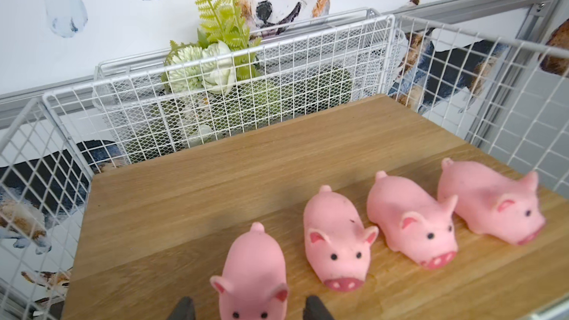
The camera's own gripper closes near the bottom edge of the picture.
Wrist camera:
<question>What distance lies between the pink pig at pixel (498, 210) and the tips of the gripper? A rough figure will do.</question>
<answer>From the end effector fingertips to the pink pig at pixel (498, 210) it is 13 centimetres.</answer>
